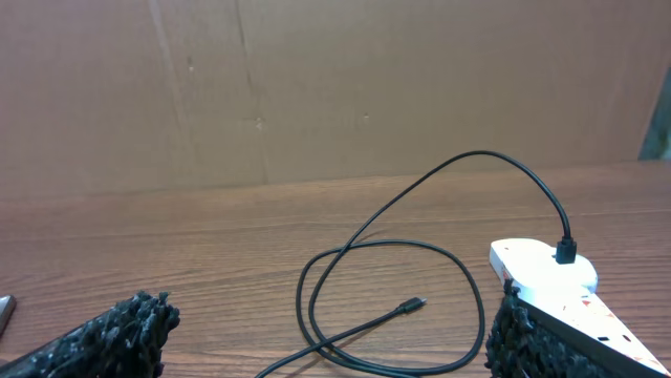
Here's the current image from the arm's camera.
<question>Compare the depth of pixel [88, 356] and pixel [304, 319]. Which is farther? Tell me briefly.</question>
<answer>Pixel [304, 319], by depth.</answer>
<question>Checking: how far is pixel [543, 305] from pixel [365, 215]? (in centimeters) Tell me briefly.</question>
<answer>About 26.8 cm.</answer>
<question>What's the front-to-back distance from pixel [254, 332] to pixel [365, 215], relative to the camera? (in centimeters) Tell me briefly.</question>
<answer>18.1 cm.</answer>
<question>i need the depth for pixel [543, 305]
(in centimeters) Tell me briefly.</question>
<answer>About 28.3 cm.</answer>
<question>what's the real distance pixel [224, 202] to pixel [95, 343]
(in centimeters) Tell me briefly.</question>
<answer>55.2 cm or so.</answer>
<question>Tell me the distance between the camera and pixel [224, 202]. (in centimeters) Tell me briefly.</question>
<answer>Somewhere near 60.2 cm.</answer>
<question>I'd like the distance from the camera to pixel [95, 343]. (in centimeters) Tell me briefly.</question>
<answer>Maybe 6.8 cm.</answer>
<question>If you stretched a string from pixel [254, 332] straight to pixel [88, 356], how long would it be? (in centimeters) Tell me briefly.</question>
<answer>roughly 28.8 cm</answer>
